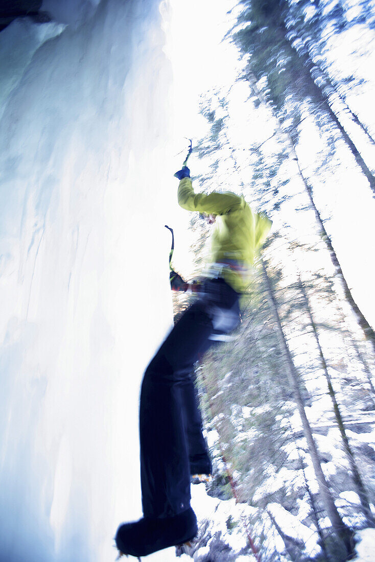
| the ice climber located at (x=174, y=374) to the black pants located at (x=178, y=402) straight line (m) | 0.12 |
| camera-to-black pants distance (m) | 1.30 |
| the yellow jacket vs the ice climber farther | yellow jacket |
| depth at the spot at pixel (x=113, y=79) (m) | 2.09 |
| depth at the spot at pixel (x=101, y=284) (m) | 1.56 |
